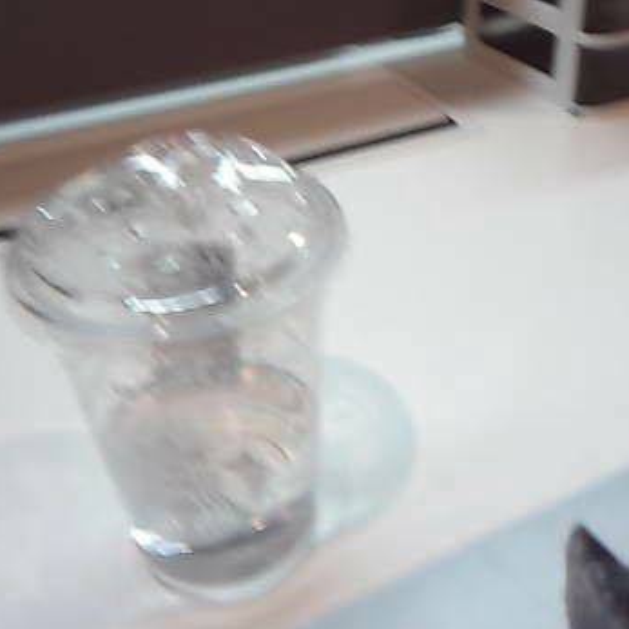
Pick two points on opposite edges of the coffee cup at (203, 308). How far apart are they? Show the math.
Physical span ~ 13.8 cm
Opposite edges: (125, 153), (313, 525)
Apparent span = sqrt((313 - 125)**2 + (525 - 153)**2) = 417 px
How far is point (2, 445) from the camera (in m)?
0.332
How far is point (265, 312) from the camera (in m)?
0.202
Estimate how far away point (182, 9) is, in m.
0.583
